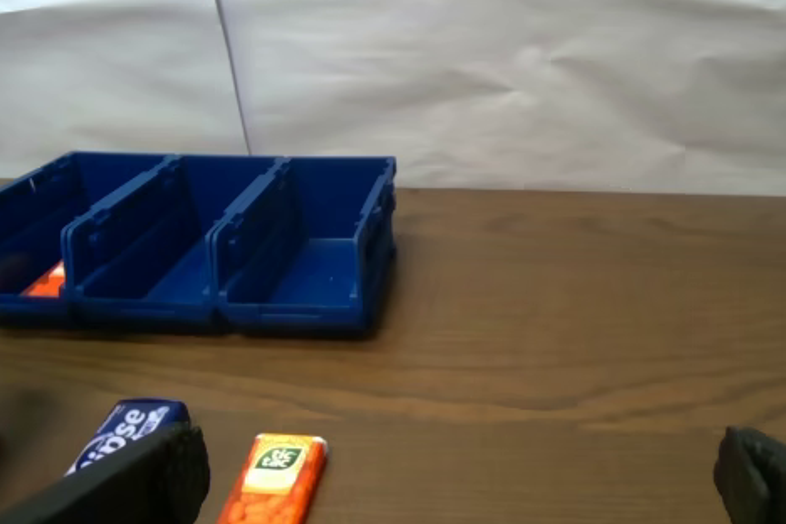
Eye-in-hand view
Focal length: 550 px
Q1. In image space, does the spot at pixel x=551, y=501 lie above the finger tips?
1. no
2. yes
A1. 1

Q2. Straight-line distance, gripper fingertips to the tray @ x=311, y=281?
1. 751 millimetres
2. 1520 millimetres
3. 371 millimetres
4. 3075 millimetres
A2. 3

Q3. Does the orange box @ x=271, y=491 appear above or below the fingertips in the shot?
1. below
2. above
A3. 1

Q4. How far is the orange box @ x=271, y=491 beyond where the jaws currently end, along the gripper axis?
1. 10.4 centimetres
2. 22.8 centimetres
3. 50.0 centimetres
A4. 1

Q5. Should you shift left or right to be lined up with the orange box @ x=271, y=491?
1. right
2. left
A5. 2

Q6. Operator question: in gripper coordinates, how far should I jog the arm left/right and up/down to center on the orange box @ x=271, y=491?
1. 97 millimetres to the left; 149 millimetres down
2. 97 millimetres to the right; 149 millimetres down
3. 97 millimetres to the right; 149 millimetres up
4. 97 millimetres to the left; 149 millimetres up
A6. 1

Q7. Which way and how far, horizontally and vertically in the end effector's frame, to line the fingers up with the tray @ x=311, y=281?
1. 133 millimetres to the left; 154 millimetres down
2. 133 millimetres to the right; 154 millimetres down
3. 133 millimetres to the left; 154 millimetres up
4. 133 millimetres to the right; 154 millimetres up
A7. 1

